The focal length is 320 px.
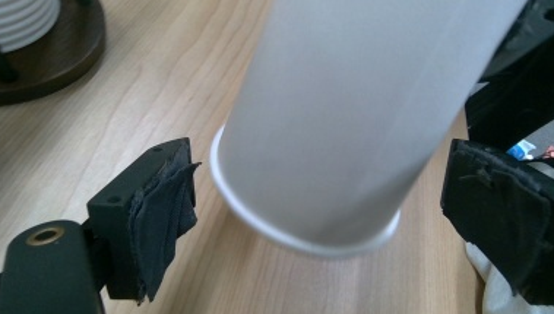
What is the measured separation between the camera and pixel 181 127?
0.591ft

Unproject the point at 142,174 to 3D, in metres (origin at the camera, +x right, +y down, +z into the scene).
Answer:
(-0.031, 0.004, 0.075)

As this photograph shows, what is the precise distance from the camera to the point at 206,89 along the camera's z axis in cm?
19.9

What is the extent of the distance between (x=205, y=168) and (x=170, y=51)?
0.084 m

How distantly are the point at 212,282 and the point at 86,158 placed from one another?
0.085 meters

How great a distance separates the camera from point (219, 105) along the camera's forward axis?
0.197 meters

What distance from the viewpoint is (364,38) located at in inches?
2.77

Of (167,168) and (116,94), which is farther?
(116,94)

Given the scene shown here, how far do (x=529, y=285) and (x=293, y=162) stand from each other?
0.058 m

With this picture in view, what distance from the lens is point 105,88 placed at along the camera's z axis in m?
0.175

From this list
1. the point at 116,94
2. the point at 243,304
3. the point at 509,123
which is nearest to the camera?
the point at 243,304

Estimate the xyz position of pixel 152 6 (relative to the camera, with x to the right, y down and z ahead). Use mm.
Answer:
(-84, -102, 216)

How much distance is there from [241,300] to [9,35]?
0.163 meters

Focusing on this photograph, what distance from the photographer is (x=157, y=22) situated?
0.211 metres

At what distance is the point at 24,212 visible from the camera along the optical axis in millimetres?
136

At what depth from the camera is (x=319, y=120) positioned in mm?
77

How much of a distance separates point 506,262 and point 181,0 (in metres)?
0.242

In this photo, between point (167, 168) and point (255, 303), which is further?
point (255, 303)

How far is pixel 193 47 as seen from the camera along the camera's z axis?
0.695ft

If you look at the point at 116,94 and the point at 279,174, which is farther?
the point at 116,94

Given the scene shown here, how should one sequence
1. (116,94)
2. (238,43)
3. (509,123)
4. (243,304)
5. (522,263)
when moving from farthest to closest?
(509,123), (238,43), (116,94), (243,304), (522,263)

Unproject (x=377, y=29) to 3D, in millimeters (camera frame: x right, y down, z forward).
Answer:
(22, -27, 67)

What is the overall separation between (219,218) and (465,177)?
0.116m
